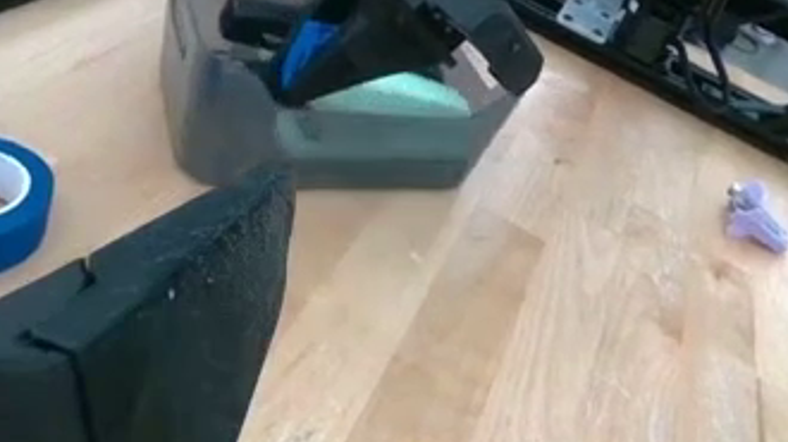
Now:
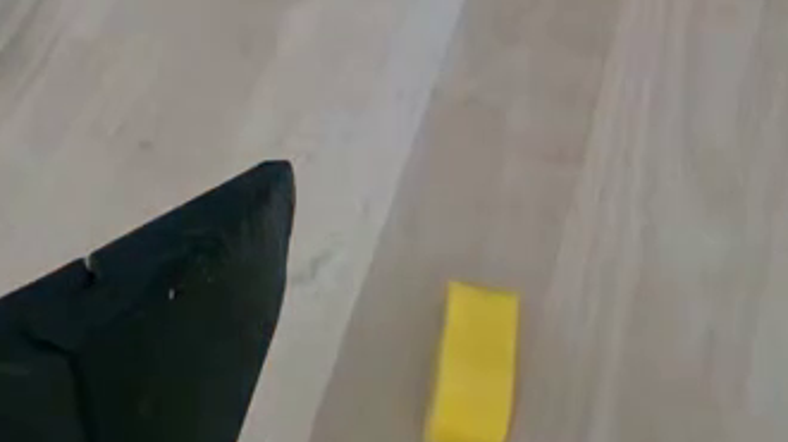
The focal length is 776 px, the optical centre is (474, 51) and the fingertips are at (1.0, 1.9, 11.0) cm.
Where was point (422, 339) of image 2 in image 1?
out of view
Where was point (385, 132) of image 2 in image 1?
[361, 371]
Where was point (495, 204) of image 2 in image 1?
[423, 428]
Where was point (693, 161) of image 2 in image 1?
[549, 434]
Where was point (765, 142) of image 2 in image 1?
[593, 436]
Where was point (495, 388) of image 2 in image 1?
out of view
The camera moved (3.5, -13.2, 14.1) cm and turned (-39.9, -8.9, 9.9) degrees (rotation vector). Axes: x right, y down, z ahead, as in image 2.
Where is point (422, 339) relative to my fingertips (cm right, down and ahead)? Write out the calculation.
In image 1: out of view, so can't triangulate
Estimated depth ≈ 19.8 cm
Right of the camera = (x - centre x) · depth / focal length = (422 - 474) · 19.8 / 776 = -1.3 cm
Down from the camera = (y - centre y) · depth / focal length = (339 - 51) · 19.8 / 776 = 7.3 cm
From the fingertips = (right, down, depth) - fingertips = (-1.3, 7.3, 19.8) - (1.0, 1.9, 11.0) = (-2.3, 5.4, 8.8) cm
Is that point where the fingertips would close? no
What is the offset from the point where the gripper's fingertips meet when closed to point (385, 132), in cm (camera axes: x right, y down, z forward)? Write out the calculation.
In image 1: (361, 371)
Lens distortion: small
With the camera's turn undone = (361, 371) rotated by (39.9, 8.9, -9.9) degrees = (495, -189)
Disparity in y = -189 - 132 = -321 px
Pixels from centre = -189 - 51 = -240 px
Depth = (focal length · move down - pixels from centre · move ahead) / disparity = (776 · (-13.2) - (-240) · 14.1) / (-321) = (-10243.2 - (-3384)) / (-321) = -6859.2 / (-321) = 21.4 cm
Right of the camera = (x - centre x) · depth / focal length = (385 - 474) · 21.4 / 776 = -2.5 cm
Down from the camera = (y - centre y) · depth / focal length = (132 - 51) · 21.4 / 776 = 2.2 cm
From the fingertips = (right, down, depth) - fingertips = (-2.5, 2.2, 21.4) - (1.0, 1.9, 11.0) = (-3.5, 0.3, 10.4) cm
Is that point where the fingertips would close? no
